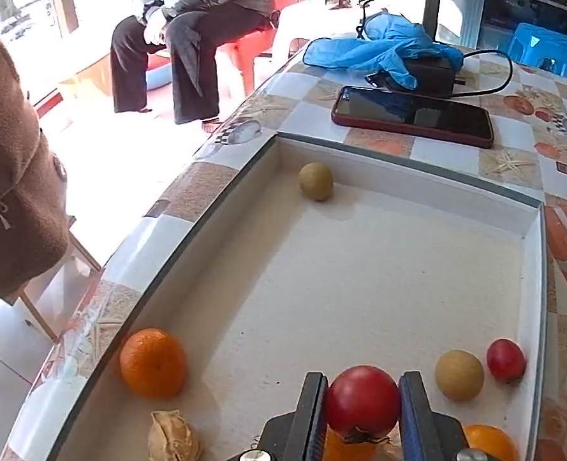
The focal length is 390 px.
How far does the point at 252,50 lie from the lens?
1429mm

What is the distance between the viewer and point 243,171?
10.79 inches

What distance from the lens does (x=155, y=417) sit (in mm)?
162

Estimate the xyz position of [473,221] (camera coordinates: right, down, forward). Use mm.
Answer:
(138, -9, 264)

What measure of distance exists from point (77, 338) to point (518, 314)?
281mm

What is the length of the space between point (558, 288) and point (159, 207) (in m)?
0.299

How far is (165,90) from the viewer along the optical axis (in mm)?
1757

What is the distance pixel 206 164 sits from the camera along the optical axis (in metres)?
0.328

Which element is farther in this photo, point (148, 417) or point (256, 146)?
point (256, 146)

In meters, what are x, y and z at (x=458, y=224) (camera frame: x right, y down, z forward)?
(0.125, -0.007, 0.263)

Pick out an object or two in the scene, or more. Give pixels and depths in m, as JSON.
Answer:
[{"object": "red tomato", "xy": [361, 402], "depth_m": 0.103}, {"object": "white tray", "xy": [536, 298], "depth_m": 0.186}]

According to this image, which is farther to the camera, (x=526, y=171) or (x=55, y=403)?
(x=526, y=171)

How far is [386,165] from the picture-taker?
27.5 cm

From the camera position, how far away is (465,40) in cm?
137.3

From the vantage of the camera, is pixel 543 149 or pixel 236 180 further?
pixel 543 149

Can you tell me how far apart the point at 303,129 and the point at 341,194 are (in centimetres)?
10.3

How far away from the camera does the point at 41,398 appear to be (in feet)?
0.638

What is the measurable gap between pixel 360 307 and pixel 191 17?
115.6cm
